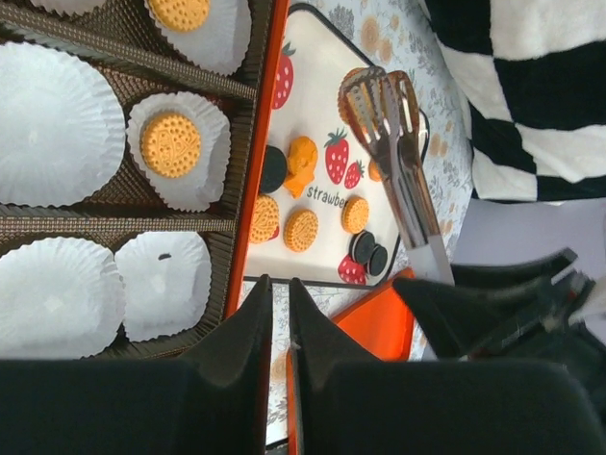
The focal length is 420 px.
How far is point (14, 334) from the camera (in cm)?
26.8
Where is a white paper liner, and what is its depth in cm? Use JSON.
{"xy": [40, 303], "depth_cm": 27.7}
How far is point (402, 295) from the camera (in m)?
0.34
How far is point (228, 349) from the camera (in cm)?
8.3
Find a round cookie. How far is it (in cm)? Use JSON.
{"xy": [301, 229], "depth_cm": 45.4}
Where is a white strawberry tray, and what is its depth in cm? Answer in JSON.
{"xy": [320, 55], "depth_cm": 42.6}
